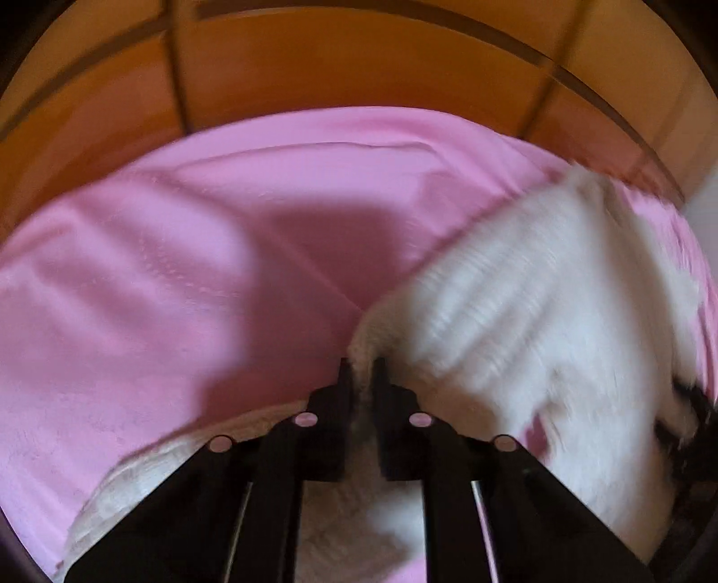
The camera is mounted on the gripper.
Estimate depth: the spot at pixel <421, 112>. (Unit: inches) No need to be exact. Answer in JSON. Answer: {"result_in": 8}
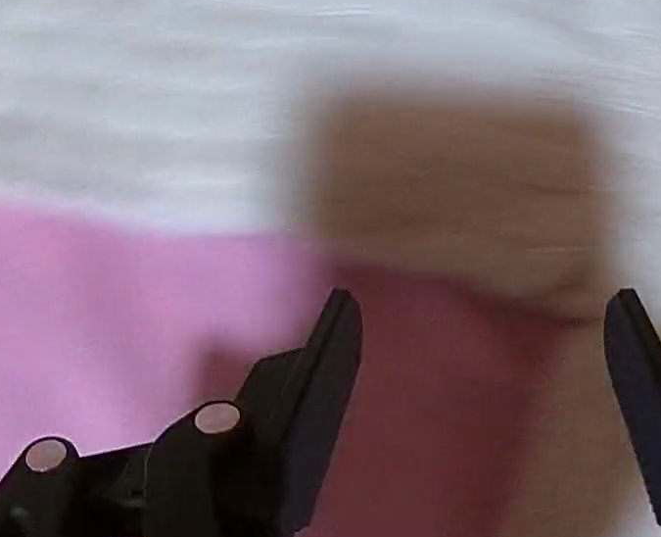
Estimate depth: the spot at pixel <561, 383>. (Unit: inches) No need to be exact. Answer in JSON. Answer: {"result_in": 6}
